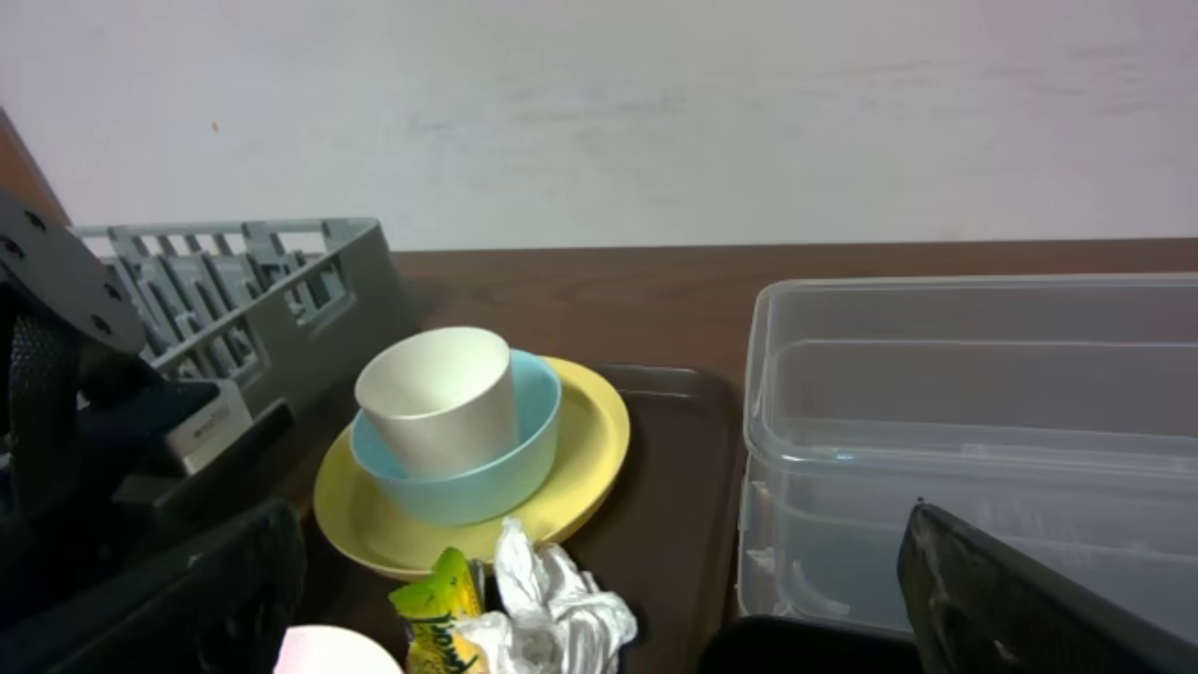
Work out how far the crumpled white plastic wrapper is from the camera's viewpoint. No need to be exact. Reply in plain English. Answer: Relative to the camera, the crumpled white plastic wrapper sits at a depth of 248 millimetres.
